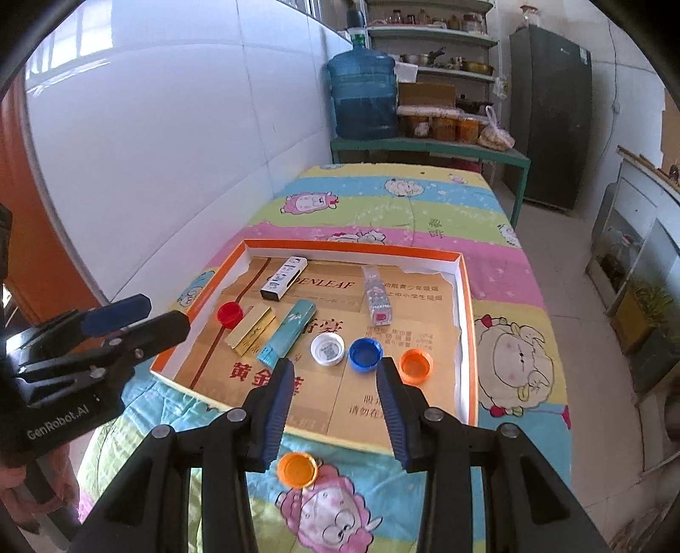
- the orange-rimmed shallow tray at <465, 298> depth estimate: 0.246 metres
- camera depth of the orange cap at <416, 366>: 0.221 metres
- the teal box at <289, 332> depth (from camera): 0.254 metres
